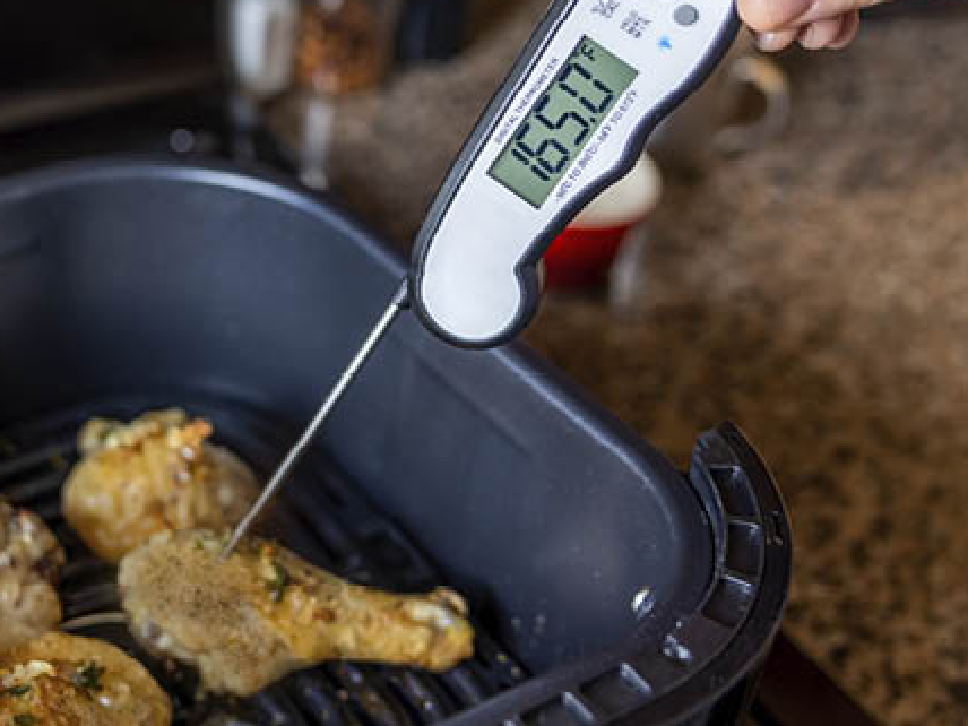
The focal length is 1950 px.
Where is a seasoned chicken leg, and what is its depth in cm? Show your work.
Pixel: (277, 614)
Opposite edges: (118, 586), (471, 641)
Size in the image = √((471 − 118)² + (641 − 586)²) = 357 px
True size ≈ 11.1 cm
Distance from the camera = focal length × true size / size in the image = 1950 × 11.1 / 357 = 60.6 cm
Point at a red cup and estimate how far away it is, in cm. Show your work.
Pixel: (602, 229)
Opposite edges: (552, 286), (657, 168)
Size in the image = √((657 − 552)² + (286 − 168)²) = 158 px
True size ≈ 6.5 cm
Distance from the camera = focal length × true size / size in the image = 1950 × 6.5 / 158 = 80.2 cm
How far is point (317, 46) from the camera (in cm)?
93.8
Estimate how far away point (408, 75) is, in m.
0.98
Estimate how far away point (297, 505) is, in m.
0.68
